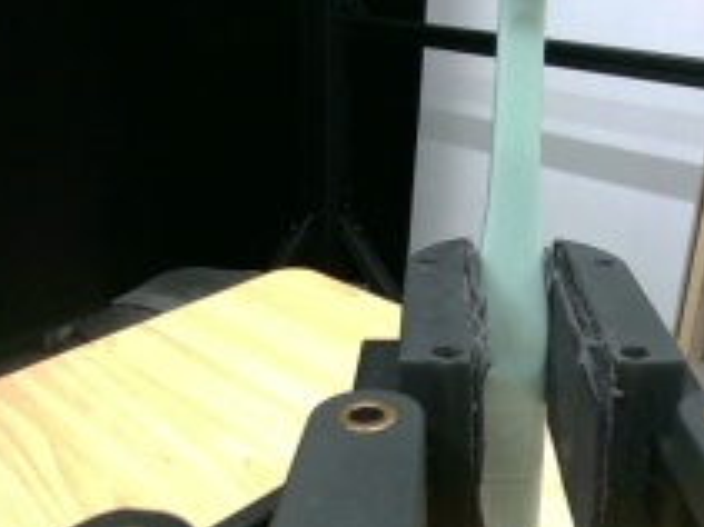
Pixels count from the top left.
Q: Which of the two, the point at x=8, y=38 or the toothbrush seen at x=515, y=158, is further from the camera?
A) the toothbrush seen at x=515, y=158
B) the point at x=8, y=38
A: B) the point at x=8, y=38
